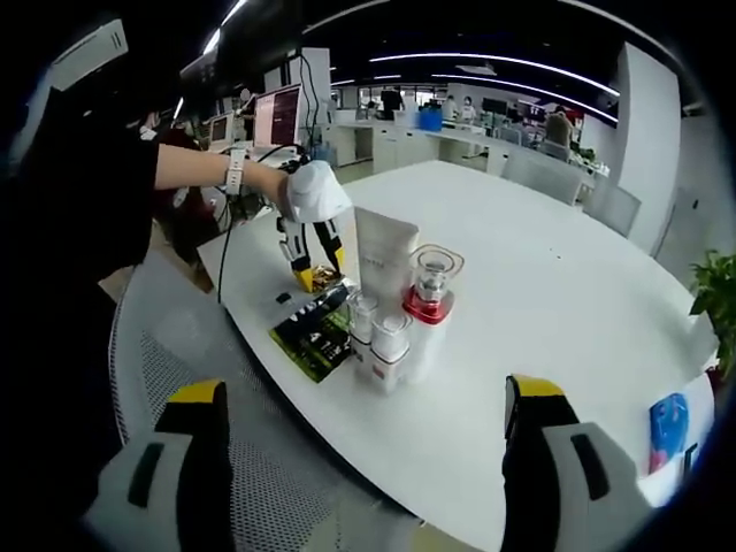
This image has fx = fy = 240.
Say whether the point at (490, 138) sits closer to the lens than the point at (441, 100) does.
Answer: yes
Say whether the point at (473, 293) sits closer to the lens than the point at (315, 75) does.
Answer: yes
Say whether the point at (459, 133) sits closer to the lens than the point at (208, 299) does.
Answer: no
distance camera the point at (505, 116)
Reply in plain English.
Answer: Maybe 3.50 m.
